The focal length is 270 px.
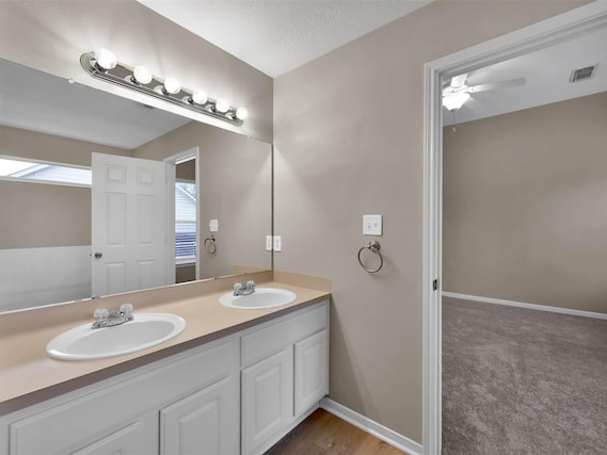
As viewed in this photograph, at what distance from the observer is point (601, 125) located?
10.9 feet

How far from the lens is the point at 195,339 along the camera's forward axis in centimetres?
110

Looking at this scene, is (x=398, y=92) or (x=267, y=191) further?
(x=267, y=191)

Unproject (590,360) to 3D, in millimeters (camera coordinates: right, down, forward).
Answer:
(2525, 1173, 2360)

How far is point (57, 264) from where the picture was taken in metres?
1.30

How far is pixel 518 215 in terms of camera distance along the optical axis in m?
3.86

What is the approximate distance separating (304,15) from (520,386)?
295cm

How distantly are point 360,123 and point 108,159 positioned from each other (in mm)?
1422

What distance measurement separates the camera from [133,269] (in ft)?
4.99

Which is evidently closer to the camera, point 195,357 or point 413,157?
point 195,357

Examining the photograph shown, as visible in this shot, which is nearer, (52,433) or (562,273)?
(52,433)

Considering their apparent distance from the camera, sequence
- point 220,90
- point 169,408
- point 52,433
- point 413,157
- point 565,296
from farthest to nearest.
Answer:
point 565,296, point 220,90, point 413,157, point 169,408, point 52,433

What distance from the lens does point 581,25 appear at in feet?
3.58

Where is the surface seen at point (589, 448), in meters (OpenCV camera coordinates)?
(1.58, 1.22, 1.48)

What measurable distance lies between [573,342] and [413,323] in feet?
8.35

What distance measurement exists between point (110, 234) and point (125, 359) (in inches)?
30.7

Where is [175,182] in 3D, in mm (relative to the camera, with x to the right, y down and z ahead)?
(-795, -279, 1719)

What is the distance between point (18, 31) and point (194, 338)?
4.81 ft

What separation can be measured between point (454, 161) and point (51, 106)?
4.82 meters

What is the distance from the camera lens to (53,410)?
31.8 inches

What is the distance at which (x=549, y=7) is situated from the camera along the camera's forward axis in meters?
1.14

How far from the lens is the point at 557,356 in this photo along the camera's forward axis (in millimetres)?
2463

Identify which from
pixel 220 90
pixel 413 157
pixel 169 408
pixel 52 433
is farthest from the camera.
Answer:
pixel 220 90
